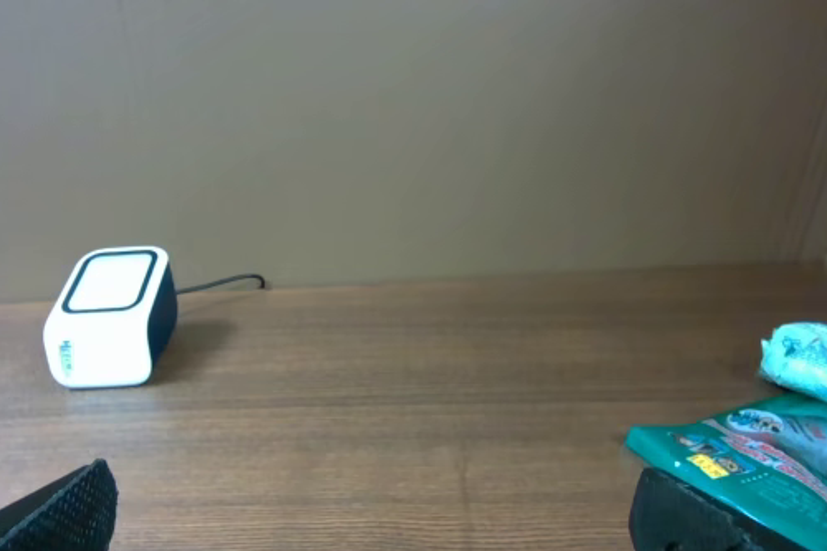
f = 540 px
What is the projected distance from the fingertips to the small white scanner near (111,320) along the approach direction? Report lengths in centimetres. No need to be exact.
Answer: About 33cm
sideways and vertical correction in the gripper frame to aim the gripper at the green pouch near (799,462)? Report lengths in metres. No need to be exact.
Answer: 0.27m right / 0.16m down
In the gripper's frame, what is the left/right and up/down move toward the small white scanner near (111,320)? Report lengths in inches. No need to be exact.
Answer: 9in left / 5in down
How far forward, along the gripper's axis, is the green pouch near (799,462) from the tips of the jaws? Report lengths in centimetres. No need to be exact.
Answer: About 19cm
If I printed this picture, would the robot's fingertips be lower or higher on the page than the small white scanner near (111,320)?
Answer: Lower
